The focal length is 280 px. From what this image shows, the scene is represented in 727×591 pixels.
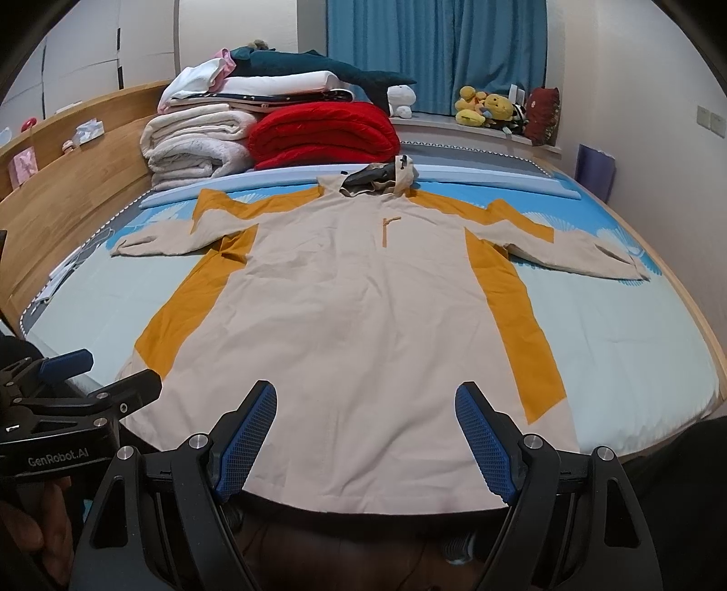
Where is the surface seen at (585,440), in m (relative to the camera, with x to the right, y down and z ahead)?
(0.269, 0.160, 0.235)

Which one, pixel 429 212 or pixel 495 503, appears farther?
pixel 429 212

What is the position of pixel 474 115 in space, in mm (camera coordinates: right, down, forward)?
(577, -1019, 1143)

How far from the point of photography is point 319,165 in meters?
0.94

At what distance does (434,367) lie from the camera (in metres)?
0.31

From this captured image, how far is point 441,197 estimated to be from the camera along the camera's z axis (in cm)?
70.1

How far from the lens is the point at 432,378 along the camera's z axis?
0.993 feet

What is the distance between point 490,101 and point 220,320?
1.65 metres

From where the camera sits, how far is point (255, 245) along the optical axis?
53.1cm

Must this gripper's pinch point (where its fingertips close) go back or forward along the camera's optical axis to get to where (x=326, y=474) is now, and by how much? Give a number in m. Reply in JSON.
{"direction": "forward", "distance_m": 0.101}

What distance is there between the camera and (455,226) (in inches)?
23.07

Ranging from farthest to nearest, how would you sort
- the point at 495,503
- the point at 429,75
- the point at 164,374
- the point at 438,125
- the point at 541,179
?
the point at 429,75 → the point at 438,125 → the point at 541,179 → the point at 164,374 → the point at 495,503

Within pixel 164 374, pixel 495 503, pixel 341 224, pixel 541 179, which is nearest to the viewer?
pixel 495 503

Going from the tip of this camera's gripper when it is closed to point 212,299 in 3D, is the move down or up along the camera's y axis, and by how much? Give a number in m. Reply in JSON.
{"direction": "up", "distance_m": 0.051}

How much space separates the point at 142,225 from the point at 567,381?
1206 mm

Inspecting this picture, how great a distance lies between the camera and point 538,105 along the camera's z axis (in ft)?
3.32

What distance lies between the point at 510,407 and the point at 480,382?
0.05m

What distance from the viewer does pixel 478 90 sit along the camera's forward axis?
3.856 feet

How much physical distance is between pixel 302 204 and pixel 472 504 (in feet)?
2.30

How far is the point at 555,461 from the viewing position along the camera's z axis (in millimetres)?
60

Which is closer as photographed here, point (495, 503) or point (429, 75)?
point (495, 503)

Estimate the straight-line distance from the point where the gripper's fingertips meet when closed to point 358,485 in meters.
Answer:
0.16

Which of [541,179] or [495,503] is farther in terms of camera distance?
[541,179]

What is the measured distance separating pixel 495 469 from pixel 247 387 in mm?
283

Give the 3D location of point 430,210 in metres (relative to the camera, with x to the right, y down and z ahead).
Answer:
(0.162, -0.241, 0.644)

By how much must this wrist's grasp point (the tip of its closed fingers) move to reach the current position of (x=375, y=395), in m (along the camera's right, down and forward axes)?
(0.010, 0.055, 0.159)
